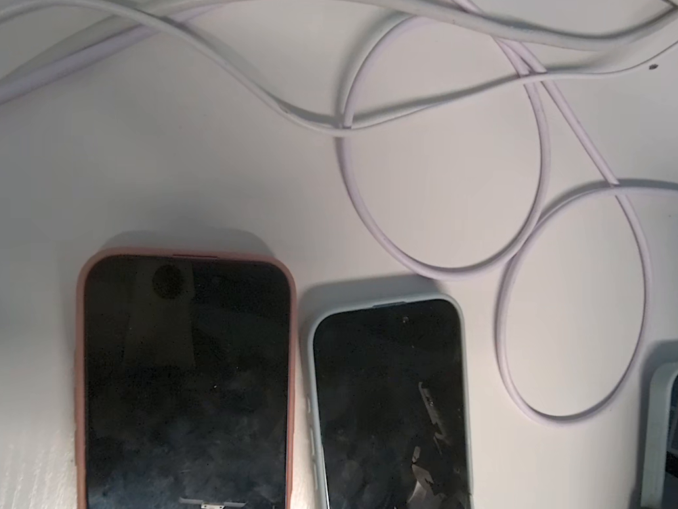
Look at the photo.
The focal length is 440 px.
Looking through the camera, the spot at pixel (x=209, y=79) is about 16 cm away.
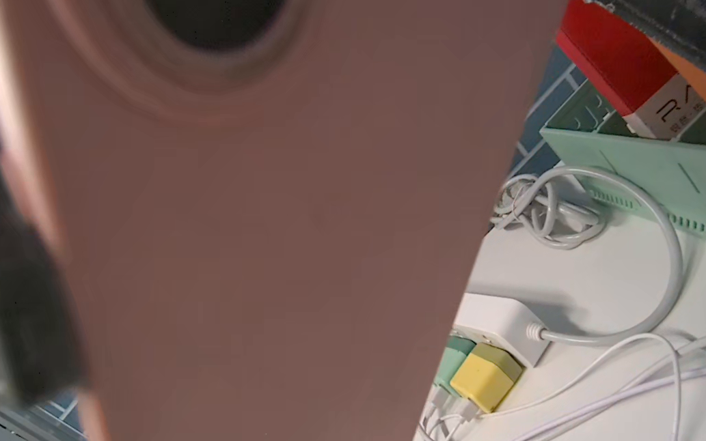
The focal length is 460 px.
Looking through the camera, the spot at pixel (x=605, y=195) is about 40 cm away.
